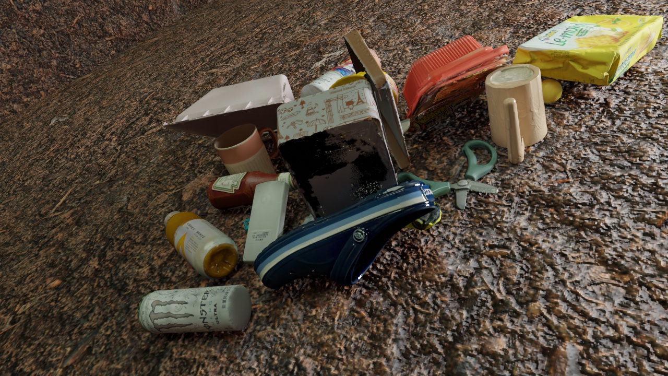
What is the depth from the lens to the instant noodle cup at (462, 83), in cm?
80.7
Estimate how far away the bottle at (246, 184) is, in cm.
82.2
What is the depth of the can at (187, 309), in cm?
63.9
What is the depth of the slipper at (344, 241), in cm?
62.0
